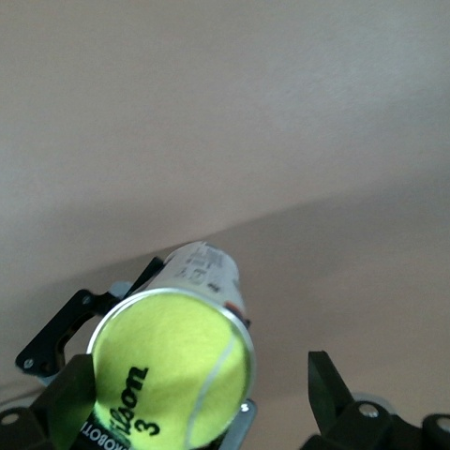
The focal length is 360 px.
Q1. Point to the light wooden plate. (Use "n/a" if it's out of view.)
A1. n/a

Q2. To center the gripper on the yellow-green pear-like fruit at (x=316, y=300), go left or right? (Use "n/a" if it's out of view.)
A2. n/a

